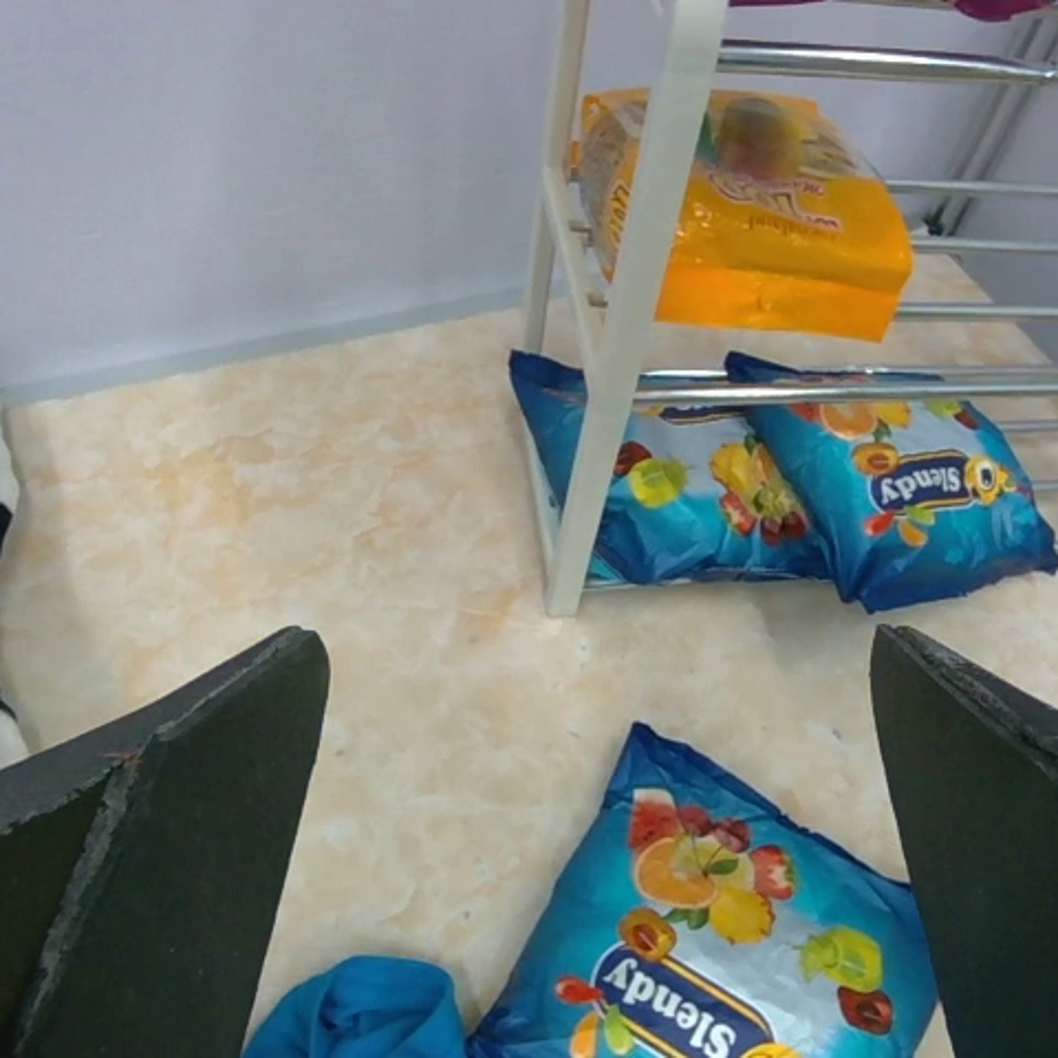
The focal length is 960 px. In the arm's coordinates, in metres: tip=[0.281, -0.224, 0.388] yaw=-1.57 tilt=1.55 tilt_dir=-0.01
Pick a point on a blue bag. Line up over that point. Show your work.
Blue bag: at (728, 926)
Where the gripper would land: below the picture
Offset right in the picture ~ 0.113 m
Offset up in the picture ~ 0.057 m
Picture right, in the arm's axes = (cos(yaw), sin(yaw)) = (cos(-1.57), sin(-1.57)) = (0.001, -1.000)
Picture up, in the arm's axes = (-sin(yaw), cos(yaw)) = (1.000, 0.001)
Move = offset right * picture right + offset up * picture up = 0.113 * (0.001, -1.000) + 0.057 * (1.000, 0.001) = (0.057, -0.113) m
New position = tip + move = (0.281, -0.224) + (0.057, -0.113) = (0.338, -0.337) m
Length of the move = sqrt(0.057**2 + (-0.113)**2) = 0.127 m
Already lined up (within 0.02 m)? 0.127 >= 0.02, so no
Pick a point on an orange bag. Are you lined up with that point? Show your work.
Orange bag: at (748, 206)
Where the gripper would land: below the picture
Offset right in the picture ~ 0.082 m
Offset up in the picture ~ 0.293 m
Picture right, in the arm's axes = (cos(yaw), sin(yaw)) = (cos(-1.57), sin(-1.57)) = (0.001, -1.000)
Picture up, in the arm's axes = (-sin(yaw), cos(yaw)) = (1.000, 0.001)
Move = offset right * picture right + offset up * picture up = 0.082 * (0.001, -1.000) + 0.293 * (1.000, 0.001) = (0.293, -0.082) m
New position = tip + move = (0.281, -0.224) + (0.293, -0.082) = (0.574, -0.306) m
Length of the move = sqrt(0.293**2 + (-0.082)**2) = 0.304 m
Lined up (within 0.02 m)? 0.304 >= 0.02, so no
